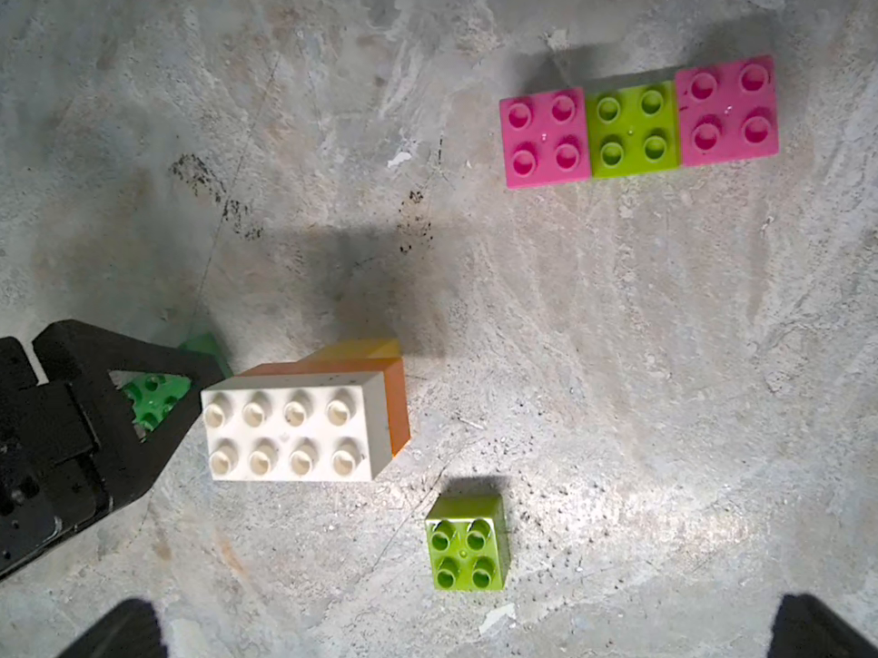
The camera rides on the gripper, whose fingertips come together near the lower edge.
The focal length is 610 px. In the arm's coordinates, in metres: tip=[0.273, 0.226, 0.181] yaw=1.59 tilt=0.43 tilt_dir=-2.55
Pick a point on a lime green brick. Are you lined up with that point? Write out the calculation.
Lime green brick: pixel (632, 118)
Where the gripper would land: (560, 364)
Gap right in the image ≈ 0.027 m
Gap up in the image ≈ 0.096 m
Image right, in the arm's axes = (cos(yaw), sin(yaw)) = (cos(1.59), sin(1.59)) = (-0.019, 1.000)
Image up, in the arm's axes = (-sin(yaw), cos(yaw)) = (-1.000, -0.019)
Move = gap right × image right + gap up × image up = 0.027 × (-0.019, 1.000) + 0.096 × (-1.000, -0.019) = (-0.097, 0.025) m
Goal = tip + move = (0.273, 0.226) + (-0.097, 0.025) = (0.176, 0.251) m
Length of the move = √((-0.097)² + 0.025²) = 0.100 m
Lined up (within 0.02 m)? 0.100 ≥ 0.02, so no
